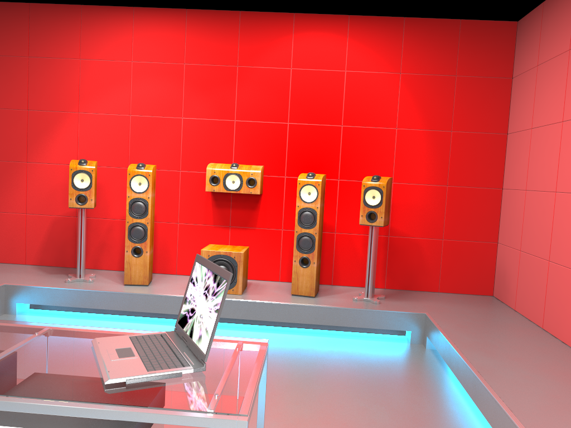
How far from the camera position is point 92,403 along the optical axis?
1192 mm

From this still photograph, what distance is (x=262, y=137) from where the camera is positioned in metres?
4.62

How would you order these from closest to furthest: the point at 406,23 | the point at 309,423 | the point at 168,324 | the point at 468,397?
the point at 309,423 < the point at 468,397 < the point at 168,324 < the point at 406,23

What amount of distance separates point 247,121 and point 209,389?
3.58 m

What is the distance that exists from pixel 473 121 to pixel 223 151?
7.59 feet

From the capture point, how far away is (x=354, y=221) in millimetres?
4631

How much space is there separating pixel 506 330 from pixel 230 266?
2.15m

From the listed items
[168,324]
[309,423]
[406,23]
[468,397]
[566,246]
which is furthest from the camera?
[406,23]

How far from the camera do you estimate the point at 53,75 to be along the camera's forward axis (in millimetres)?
4694

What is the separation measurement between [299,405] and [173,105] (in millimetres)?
3052

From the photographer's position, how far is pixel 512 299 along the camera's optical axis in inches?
164

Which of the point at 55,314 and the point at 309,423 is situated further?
the point at 55,314

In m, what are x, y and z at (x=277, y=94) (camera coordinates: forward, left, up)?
(4.59, 0.07, 1.11)

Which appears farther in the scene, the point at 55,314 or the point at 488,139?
the point at 488,139

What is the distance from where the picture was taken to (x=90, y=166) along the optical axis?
4.20 meters

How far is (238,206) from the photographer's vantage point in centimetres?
468

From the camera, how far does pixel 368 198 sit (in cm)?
409

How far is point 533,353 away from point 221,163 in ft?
9.81

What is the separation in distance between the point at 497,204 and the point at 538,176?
76 cm

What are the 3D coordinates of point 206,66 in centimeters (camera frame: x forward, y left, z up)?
(460, 74, 137)

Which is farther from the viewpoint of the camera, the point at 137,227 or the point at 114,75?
the point at 114,75

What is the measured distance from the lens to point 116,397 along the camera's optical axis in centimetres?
123

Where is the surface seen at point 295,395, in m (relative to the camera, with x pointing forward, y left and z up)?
(2.85, -0.06, -1.05)
